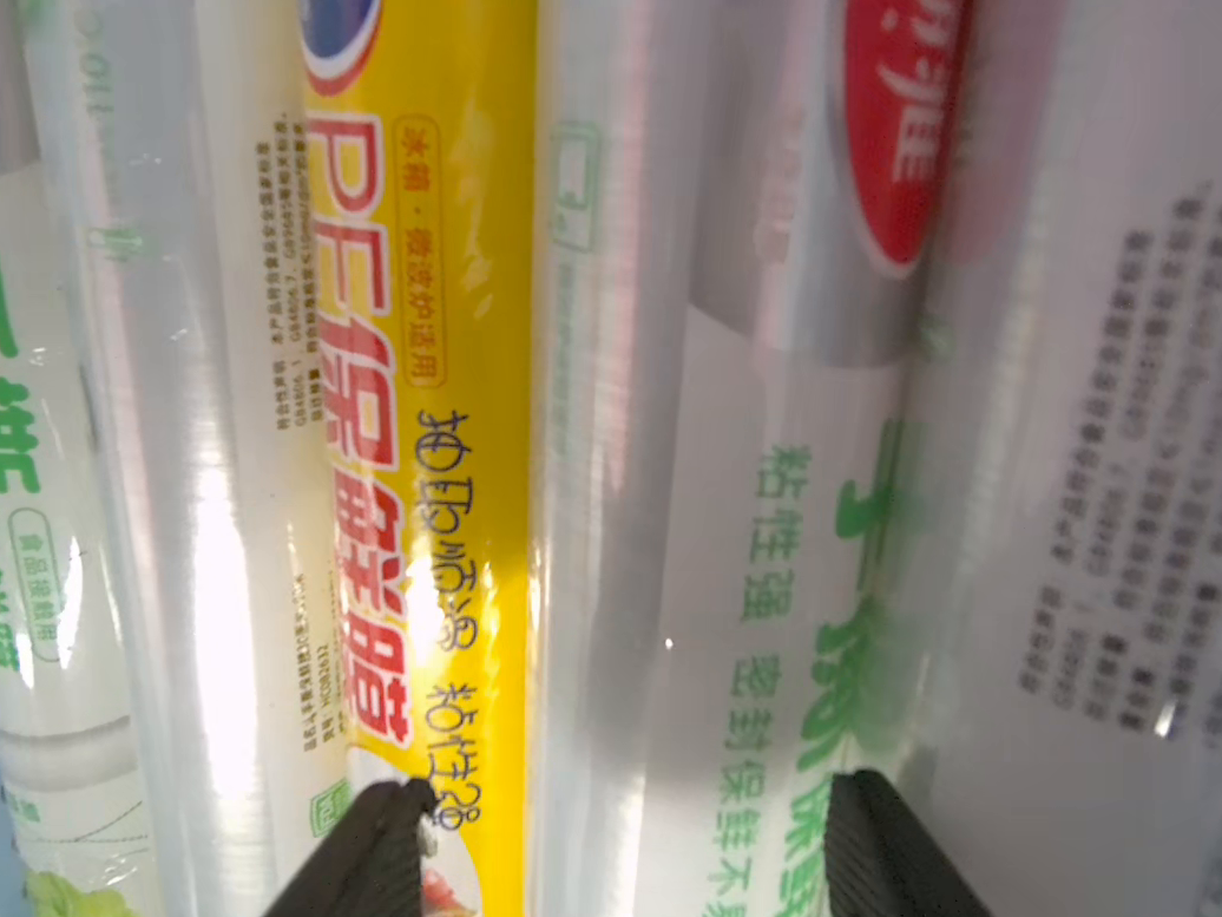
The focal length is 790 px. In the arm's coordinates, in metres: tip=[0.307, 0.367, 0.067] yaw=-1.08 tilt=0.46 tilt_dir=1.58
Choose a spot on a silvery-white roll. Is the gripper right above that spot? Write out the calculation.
Silvery-white roll: pixel (664, 440)
Where the gripper would land: (638, 814)
Error right in the image ≈ 0.002 m
Error up in the image ≈ 0.046 m
Image right, in the arm's axes = (cos(yaw), sin(yaw)) = (cos(-1.08), sin(-1.08)) = (0.471, -0.882)
Image up, in the arm's axes = (-sin(yaw), cos(yaw)) = (0.882, 0.471)
Move = error right × image right + error up × image up = 0.002 × (0.471, -0.882) + 0.046 × (0.882, 0.471) = (0.042, 0.020) m
Target = tip + move = (0.307, 0.367) + (0.042, 0.020) = (0.349, 0.387) m
Distance to move = √(0.042² + 0.020²) = 0.047 m
Lined up (within 0.02 m)? 0.047 ≥ 0.02, so no
